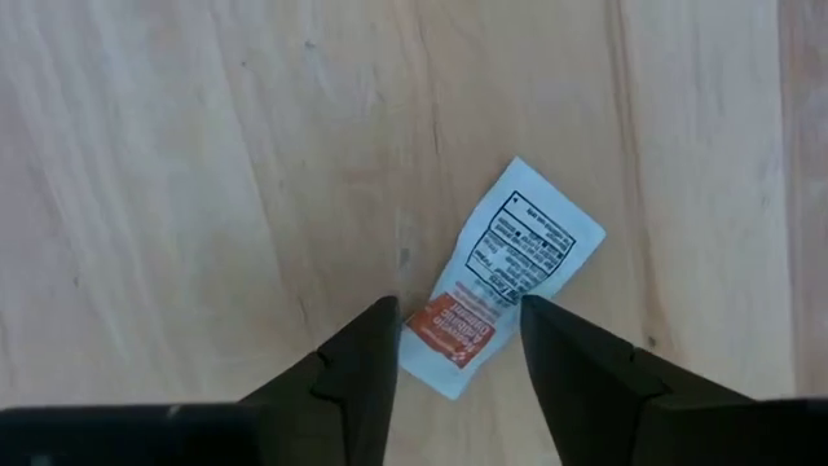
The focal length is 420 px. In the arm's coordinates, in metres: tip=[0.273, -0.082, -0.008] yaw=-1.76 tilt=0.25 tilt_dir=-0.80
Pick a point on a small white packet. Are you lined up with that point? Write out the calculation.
Small white packet: pixel (531, 238)
Going straight down, the gripper lands at: (456, 310)
Offset right in the image ≈ 0.018 m
Offset up in the image ≈ 0.019 m
Image right, in the arm's axes = (cos(yaw), sin(yaw)) = (cos(-1.76), sin(-1.76)) = (-0.188, -0.982)
Image up, in the arm's axes = (-sin(yaw), cos(yaw)) = (0.982, -0.188)
Move = offset right × image right + offset up × image up = 0.018 × (-0.188, -0.982) + 0.019 × (0.982, -0.188) = (0.015, -0.021) m
Target = tip + move = (0.273, -0.082) + (0.015, -0.021) = (0.288, -0.103) m
Length of the move = √(0.015² + (-0.021)²) = 0.026 m
Lined up (within 0.02 m)? 0.026 ≥ 0.02, so no
